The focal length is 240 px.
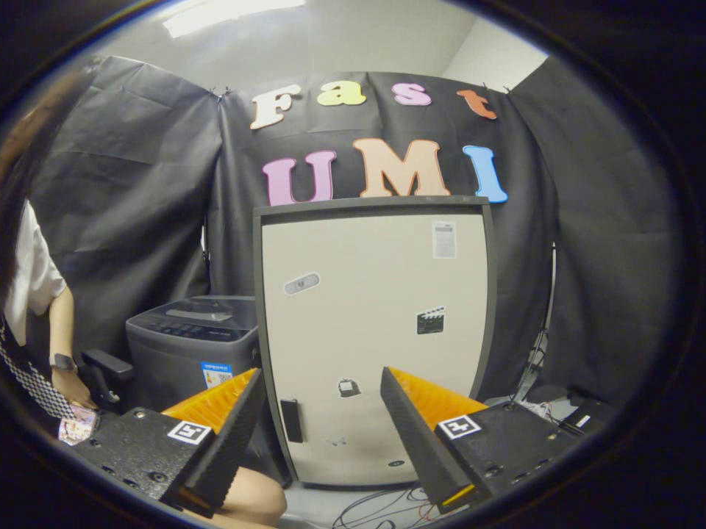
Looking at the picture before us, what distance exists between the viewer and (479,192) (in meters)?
0.790

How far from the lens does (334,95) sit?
2.711 feet

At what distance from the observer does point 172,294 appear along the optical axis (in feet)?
2.164

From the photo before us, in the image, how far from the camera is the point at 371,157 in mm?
787

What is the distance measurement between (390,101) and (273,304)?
3.445 feet

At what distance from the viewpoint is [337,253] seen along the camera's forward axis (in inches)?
11.34

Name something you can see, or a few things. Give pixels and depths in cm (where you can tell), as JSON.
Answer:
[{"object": "beige cabinet", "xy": [375, 338], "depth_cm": 28.7}, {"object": "dark handle", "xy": [290, 420], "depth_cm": 28.7}, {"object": "black chair armrest", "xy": [107, 367]}]

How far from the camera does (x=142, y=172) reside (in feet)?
1.620

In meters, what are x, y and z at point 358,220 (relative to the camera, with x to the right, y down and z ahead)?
(0.007, -0.060, 0.286)

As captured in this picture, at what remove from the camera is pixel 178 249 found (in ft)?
2.253

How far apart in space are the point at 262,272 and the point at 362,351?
0.172m

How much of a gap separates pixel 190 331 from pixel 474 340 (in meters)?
0.501

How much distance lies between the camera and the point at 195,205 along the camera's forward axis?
0.750 m

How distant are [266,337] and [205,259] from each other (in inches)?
27.79

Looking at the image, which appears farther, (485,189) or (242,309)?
(485,189)

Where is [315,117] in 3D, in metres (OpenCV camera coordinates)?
(-0.136, -0.710, 0.827)

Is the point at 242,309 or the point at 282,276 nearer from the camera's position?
the point at 282,276

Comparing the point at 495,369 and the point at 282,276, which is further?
the point at 495,369
